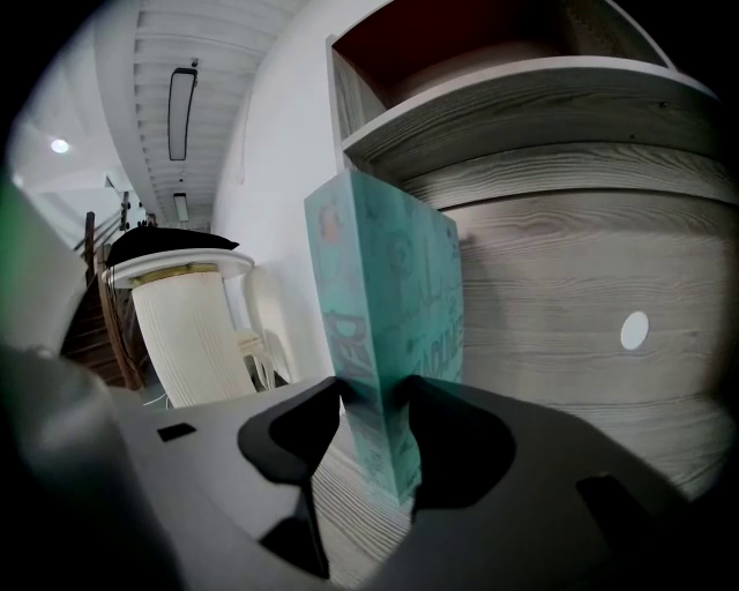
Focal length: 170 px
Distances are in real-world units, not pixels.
* **the spot at (519, 386)–the spot at (383, 155) distance:** 34.7cm.
* **lens-to-spot at (447, 185) distance:** 19.7cm.
* **range offset the spot at (519, 386) behind the spot at (403, 275):** 10.2cm.
* **lens-to-spot at (492, 209) distance:** 17.9cm.
* **farther from viewpoint the spot at (423, 253) vs the spot at (383, 155):** The spot at (383, 155).
* **the spot at (470, 351) depth from viewpoint:** 23.5cm.
